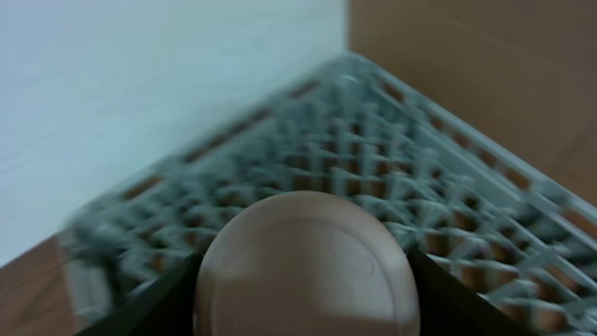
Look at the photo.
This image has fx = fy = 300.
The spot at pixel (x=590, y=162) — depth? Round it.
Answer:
14 inches
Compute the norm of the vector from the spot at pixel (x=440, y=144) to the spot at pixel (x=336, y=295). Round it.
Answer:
15 inches
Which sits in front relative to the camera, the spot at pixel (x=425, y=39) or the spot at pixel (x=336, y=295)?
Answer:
the spot at pixel (x=336, y=295)
